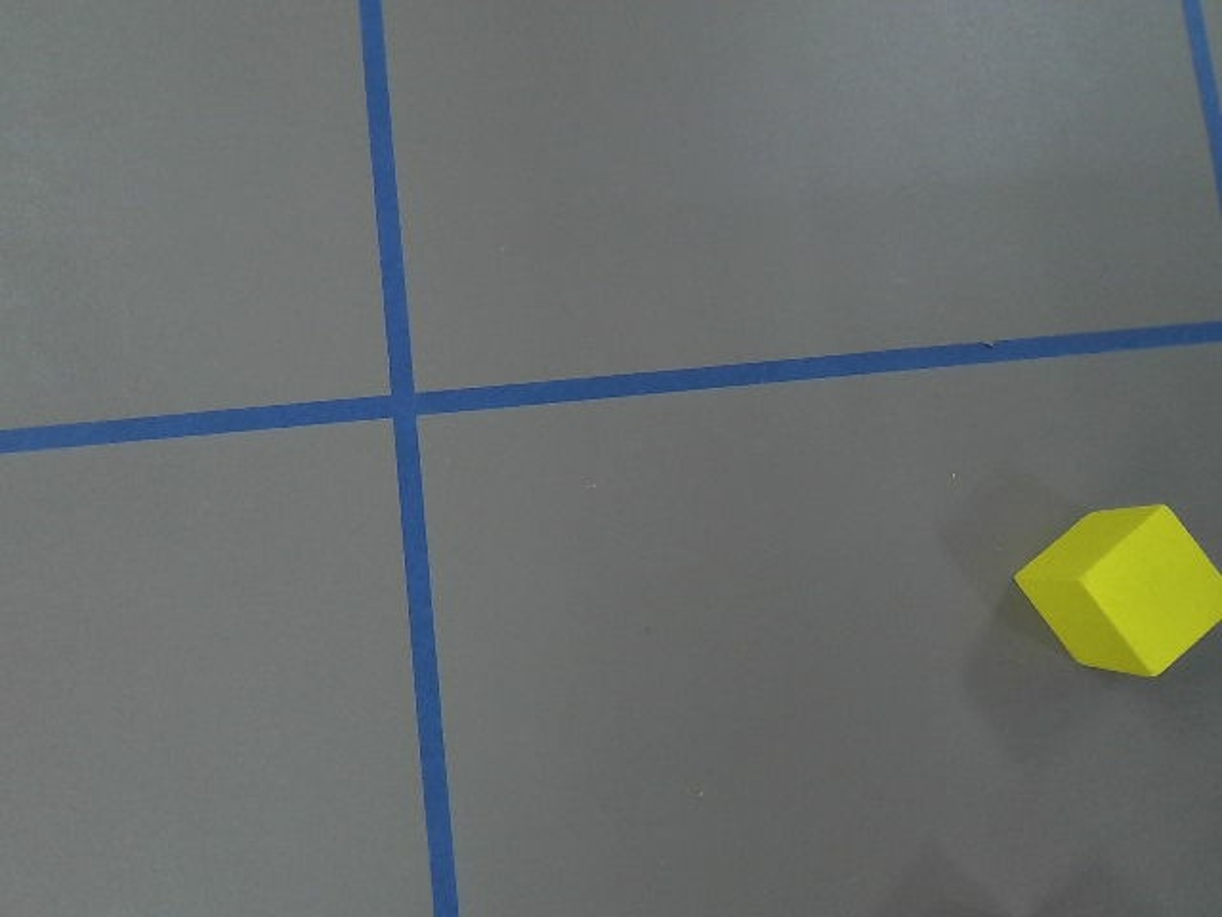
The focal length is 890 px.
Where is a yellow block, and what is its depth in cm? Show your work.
Pixel: (1127, 587)
Endpoints: (1075, 524), (1179, 656)
Size in the image = √((1179 - 1075)² + (656 - 524)²) = 168 px
Actual size ≈ 6.8 cm
Depth = focal length × actual size / size in the image = 890 × 6.8 / 168 = 36.0 cm
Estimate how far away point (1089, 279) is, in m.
0.417
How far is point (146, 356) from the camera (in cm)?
37.9
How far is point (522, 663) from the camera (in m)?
0.378
